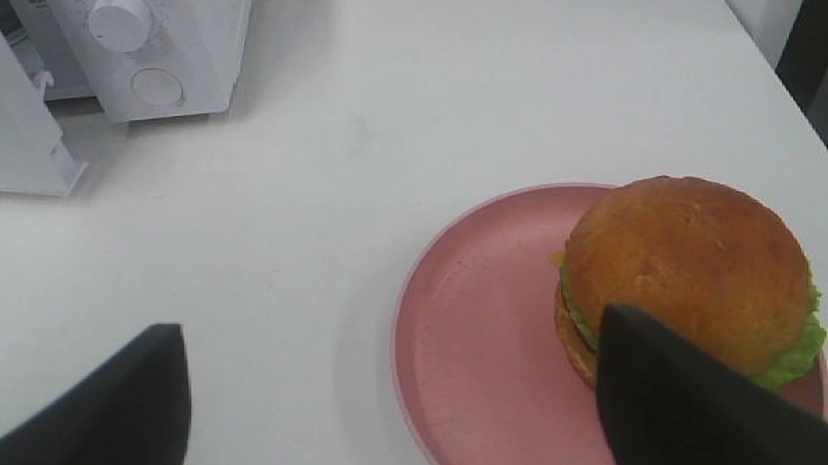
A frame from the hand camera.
The round pink plate seen at (x=497, y=407) - right of the hand or not? True or false? -> true
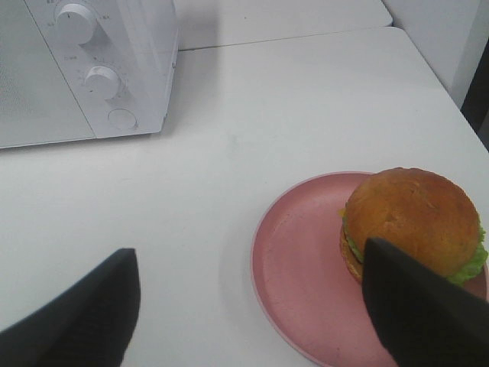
The microwave seen at (x=87, y=65) - right of the hand or not? True or false? -> false
